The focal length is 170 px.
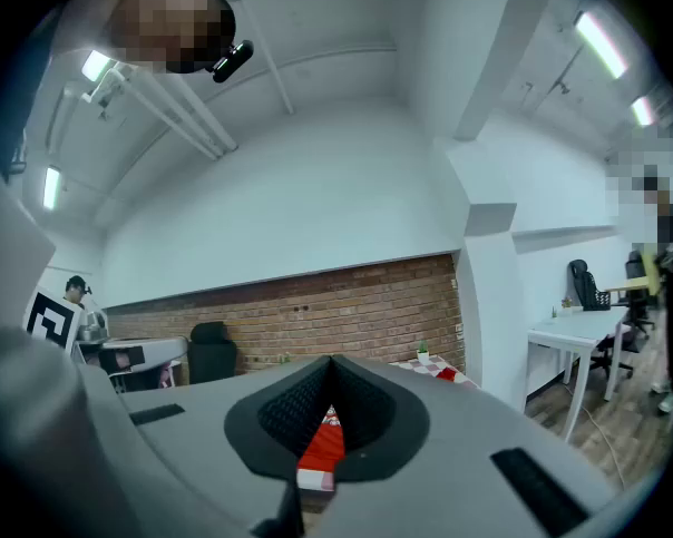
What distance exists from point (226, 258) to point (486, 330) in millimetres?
1796

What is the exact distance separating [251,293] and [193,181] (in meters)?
1.425

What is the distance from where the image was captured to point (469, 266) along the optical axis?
0.867 meters

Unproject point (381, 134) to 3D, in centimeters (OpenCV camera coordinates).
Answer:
(36.4, -108.9, 113.1)

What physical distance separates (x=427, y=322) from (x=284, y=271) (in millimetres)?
995

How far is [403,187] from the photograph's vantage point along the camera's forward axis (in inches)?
40.77

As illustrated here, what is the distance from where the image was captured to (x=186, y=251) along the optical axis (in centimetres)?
119.5

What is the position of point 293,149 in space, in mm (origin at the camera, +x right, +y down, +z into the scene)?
(-350, -986, 1205)

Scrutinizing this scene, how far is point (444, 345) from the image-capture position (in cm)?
96.5

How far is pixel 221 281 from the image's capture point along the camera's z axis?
109.7 centimetres

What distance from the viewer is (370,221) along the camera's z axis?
3.365 feet

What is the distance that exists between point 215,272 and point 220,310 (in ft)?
1.109

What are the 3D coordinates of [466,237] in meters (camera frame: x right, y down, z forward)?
(0.795, -0.196, 0.878)

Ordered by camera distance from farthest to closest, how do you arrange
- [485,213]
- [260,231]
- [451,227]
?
[260,231], [451,227], [485,213]

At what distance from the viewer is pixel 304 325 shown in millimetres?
1111

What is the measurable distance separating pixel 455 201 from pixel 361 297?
858 millimetres

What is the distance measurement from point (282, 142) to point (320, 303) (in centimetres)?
140.2

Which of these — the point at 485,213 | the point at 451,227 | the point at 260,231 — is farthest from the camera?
the point at 260,231

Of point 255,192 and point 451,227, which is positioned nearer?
point 451,227

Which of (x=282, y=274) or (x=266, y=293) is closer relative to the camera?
(x=282, y=274)

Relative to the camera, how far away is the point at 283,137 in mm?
1248

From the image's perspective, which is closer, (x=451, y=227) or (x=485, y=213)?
(x=485, y=213)

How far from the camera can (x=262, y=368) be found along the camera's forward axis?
109.2 centimetres
